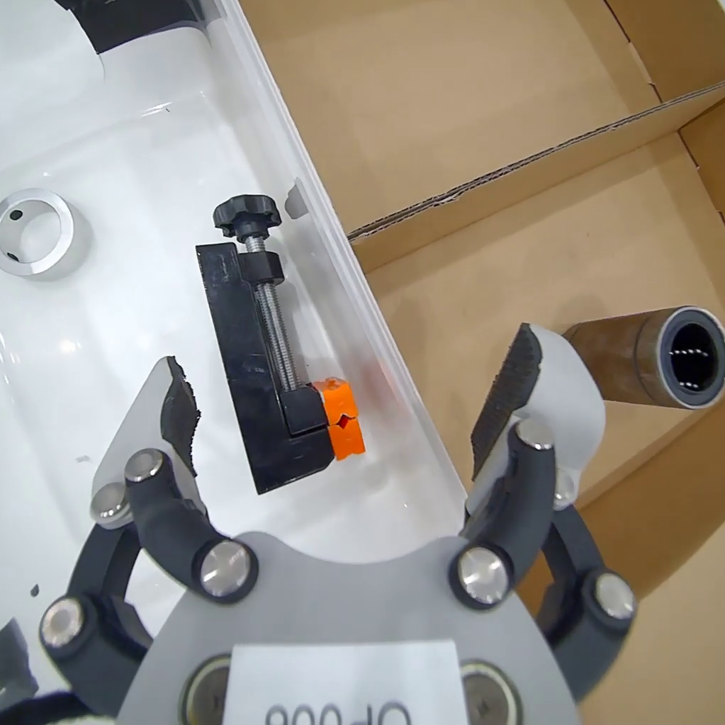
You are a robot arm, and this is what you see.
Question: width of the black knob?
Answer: approximately 0.8 inches

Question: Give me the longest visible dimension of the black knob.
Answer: approximately 1.2 inches

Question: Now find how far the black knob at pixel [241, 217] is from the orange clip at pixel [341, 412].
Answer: approximately 4.1 inches

